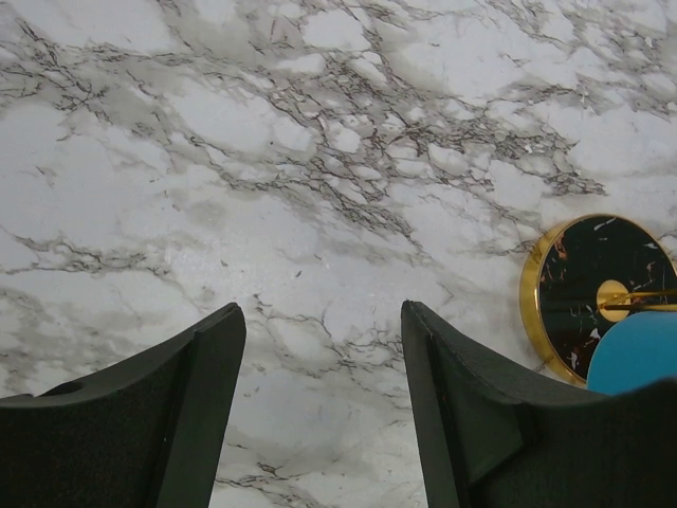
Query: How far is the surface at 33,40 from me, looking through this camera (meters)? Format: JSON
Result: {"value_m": 0.296}
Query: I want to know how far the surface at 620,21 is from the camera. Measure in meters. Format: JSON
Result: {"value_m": 0.425}
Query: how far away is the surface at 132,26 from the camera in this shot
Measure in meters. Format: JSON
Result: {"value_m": 0.313}
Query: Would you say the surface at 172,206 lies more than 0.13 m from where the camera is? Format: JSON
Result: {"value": true}
